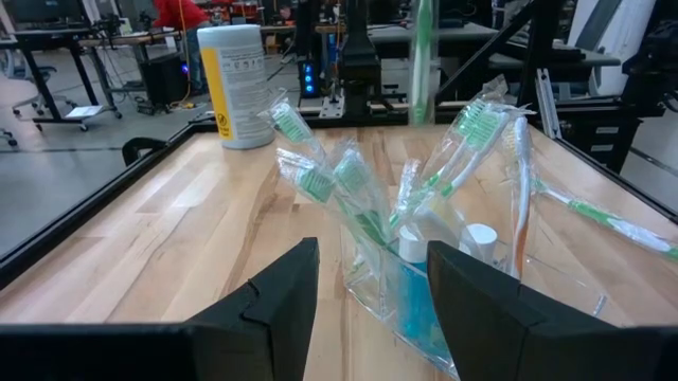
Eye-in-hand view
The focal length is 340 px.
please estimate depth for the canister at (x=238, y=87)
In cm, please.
About 50.5cm.
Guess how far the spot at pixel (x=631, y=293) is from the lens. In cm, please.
Somewhere near 24.8cm.
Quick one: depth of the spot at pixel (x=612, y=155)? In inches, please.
I'd estimate 32.7in.
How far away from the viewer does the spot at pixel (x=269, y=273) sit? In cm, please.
I'd estimate 8.0cm.
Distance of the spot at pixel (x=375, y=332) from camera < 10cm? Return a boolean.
false
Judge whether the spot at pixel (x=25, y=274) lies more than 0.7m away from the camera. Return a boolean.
false
